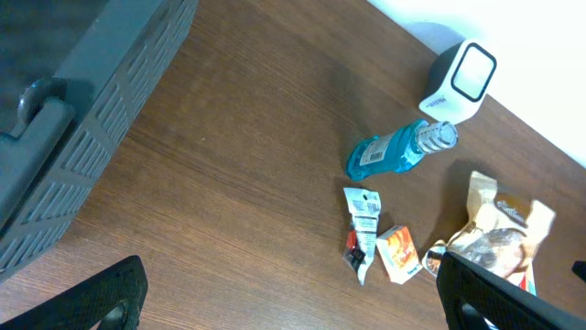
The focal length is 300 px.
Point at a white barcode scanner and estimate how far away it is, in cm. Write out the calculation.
Pixel: (462, 69)
Edges: (430, 69), (486, 92)
Size in pixels = √((486 - 430)² + (92 - 69)²) = 61 px
Actual size ≈ 10.2 cm
Distance from the camera = focal length · actual size / size in pixels = 300 · 10.2 / 61 = 50.2 cm
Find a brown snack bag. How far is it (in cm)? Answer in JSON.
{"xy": [497, 241], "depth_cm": 52.0}
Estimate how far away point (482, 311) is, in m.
0.075
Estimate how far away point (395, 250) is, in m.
0.450
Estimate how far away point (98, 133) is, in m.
0.208
